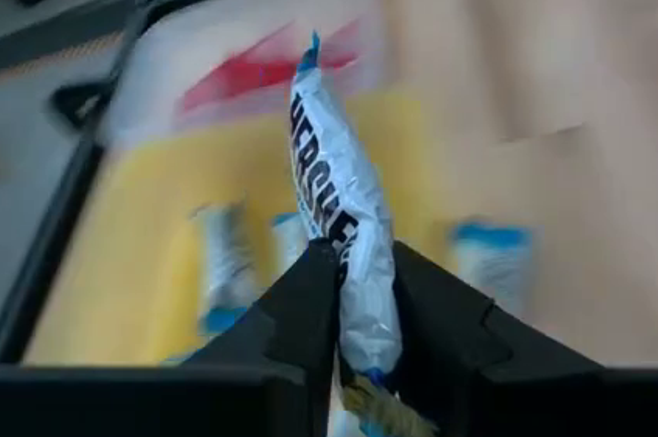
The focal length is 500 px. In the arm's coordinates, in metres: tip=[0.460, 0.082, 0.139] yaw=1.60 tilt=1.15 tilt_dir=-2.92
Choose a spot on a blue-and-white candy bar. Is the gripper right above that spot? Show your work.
Blue-and-white candy bar: pixel (340, 225)
Where the gripper would land: (359, 261)
Offset right in the picture ~ 0.000 m
Offset up in the picture ~ 0.001 m
Picture right, in the arm's axes = (cos(yaw), sin(yaw)) = (cos(1.60), sin(1.60)) = (-0.029, 1.000)
Picture up, in the arm's axes = (-sin(yaw), cos(yaw)) = (-1.000, -0.029)
Move = offset right * picture right + offset up * picture up = 0.000 * (-0.029, 1.000) + 0.001 * (-1.000, -0.029) = (-0.001, 0.000) m
New position = tip + move = (0.460, 0.082) + (-0.001, 0.000) = (0.459, 0.082) m
Distance to move = sqrt((-0.001)**2 + 0.000**2) = 0.001 m
Lined up (within 0.02 m)? 0.001 < 0.02, so yes
